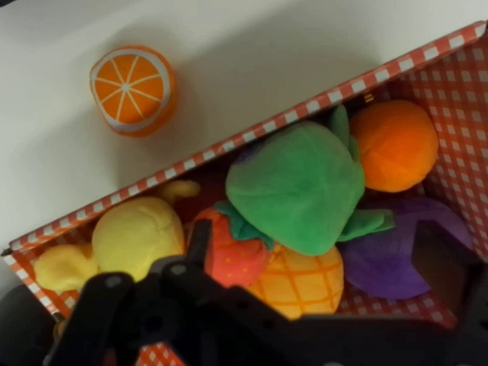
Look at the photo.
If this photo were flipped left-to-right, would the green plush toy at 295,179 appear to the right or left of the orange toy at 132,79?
left

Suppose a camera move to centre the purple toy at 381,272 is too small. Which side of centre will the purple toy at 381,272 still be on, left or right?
right

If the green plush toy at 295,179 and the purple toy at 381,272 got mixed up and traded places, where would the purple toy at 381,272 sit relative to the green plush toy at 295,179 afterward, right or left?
left

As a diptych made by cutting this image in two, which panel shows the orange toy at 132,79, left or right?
left

